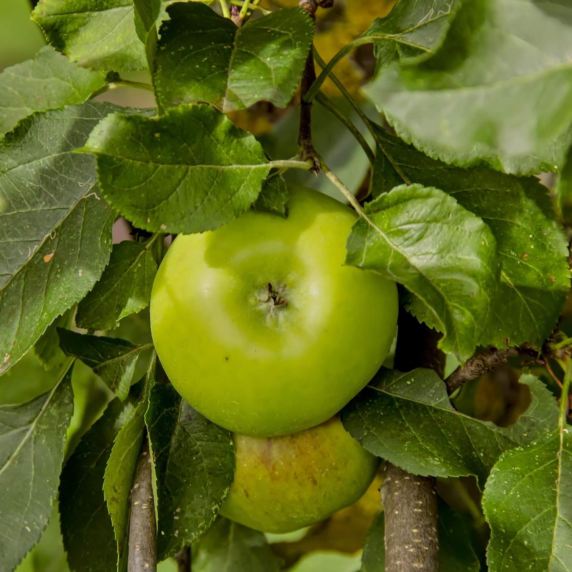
> From the camera's point of view, how much farther is point (x=138, y=329) than the green leaf near (x=437, y=427)? Report lengths in millimeters.
Approximately 116 millimetres
> Of the green apple near (x=270, y=317) and the thin stem near (x=346, y=94), which one is farther from the camera?
The thin stem
> How much larger is the depth of point (x=0, y=489) than that of point (x=284, y=396)? Report lengths in millimeters.
Approximately 62 millimetres
> what is distance of the brown twig near (x=479, y=366) to the camera
Report lengths in millimeters.
Approximately 323 millimetres
> What is the direct line distance between point (x=396, y=454) and the green leaf near (x=437, y=427)? Report lengths in millimeters.
Approximately 17 millimetres
> Where along the depth axis is point (x=396, y=454), counting from the camera? Report lengths in millimeters.
Approximately 310 millimetres
